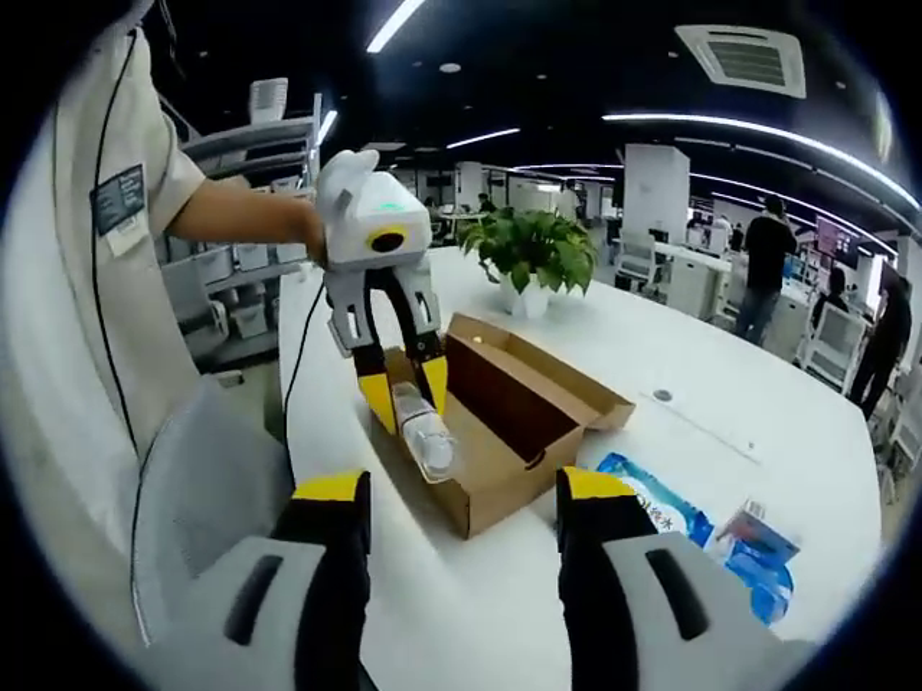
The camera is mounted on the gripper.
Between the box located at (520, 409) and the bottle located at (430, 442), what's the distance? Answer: Close to 24.2 cm.
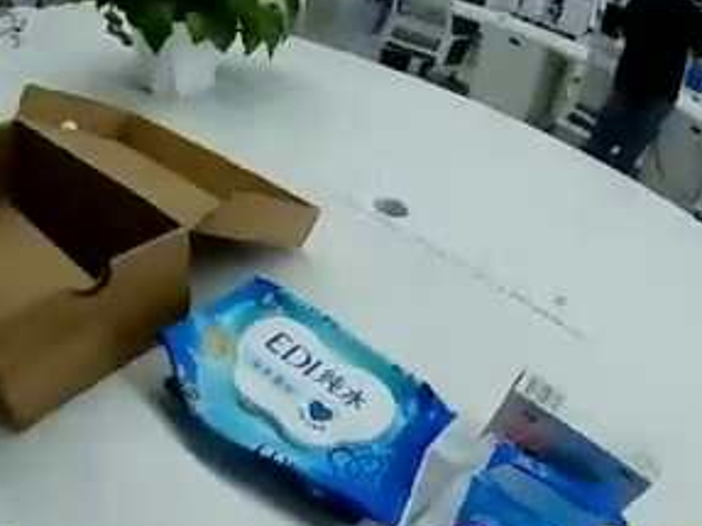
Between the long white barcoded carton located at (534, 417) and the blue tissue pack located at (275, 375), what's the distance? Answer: Close to 16.6 cm.
